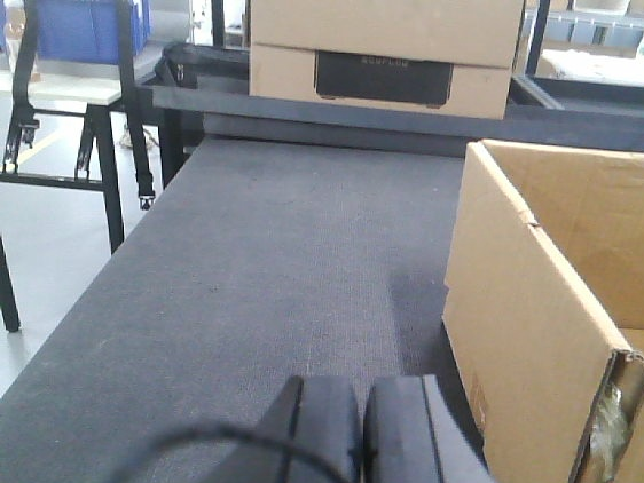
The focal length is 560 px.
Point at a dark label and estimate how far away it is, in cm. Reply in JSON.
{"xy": [345, 74], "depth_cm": 101.4}
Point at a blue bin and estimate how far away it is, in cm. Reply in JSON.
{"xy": [77, 29], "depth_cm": 144.1}
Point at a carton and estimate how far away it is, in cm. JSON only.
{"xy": [589, 315], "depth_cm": 26.7}
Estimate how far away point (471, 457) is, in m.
0.080
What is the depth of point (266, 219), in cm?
78.4
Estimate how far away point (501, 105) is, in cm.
104.5
